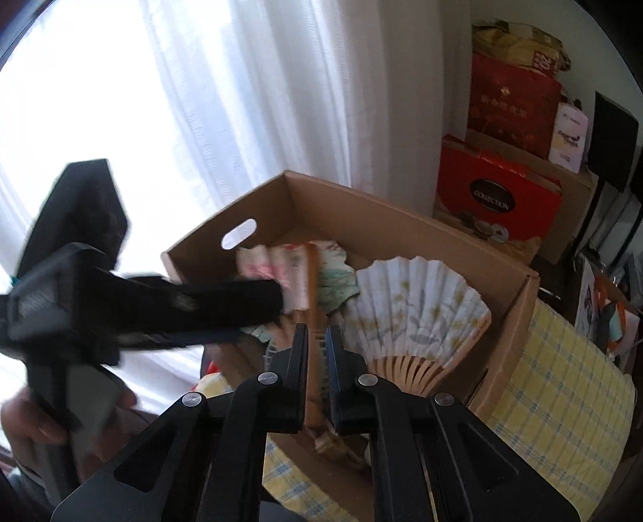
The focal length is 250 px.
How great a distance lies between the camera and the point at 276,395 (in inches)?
2.91

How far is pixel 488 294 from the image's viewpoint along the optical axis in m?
0.206

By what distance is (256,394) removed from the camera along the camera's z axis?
7.0 centimetres

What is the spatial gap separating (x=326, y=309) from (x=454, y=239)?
15.0cm

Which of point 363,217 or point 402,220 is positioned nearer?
point 402,220

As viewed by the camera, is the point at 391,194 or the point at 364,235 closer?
the point at 364,235

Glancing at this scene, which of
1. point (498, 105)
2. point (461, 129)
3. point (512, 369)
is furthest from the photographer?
point (461, 129)

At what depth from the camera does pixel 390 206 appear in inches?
10.12

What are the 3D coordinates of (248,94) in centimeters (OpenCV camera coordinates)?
(-8.8, -22.6, 25.9)

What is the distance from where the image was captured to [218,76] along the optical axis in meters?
0.226

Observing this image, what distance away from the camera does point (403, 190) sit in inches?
15.71

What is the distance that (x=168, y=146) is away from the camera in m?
0.256

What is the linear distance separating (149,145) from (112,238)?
0.784ft

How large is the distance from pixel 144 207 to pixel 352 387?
1.159ft

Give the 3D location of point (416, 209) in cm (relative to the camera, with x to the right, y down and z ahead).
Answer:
(20.6, -11.6, 46.5)

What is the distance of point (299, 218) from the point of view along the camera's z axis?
1.377 ft

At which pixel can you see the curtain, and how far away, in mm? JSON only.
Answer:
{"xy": [249, 92], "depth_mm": 256}

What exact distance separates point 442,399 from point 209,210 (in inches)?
14.74
